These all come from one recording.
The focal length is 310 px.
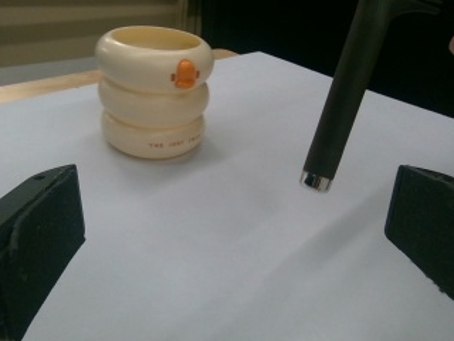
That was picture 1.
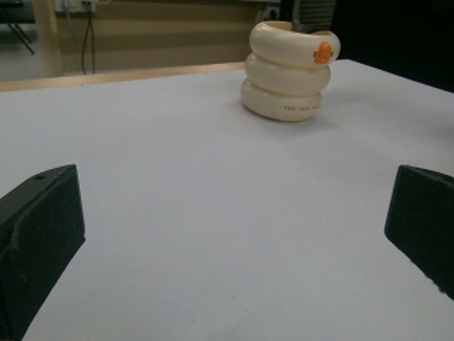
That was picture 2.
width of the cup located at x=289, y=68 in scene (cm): 10
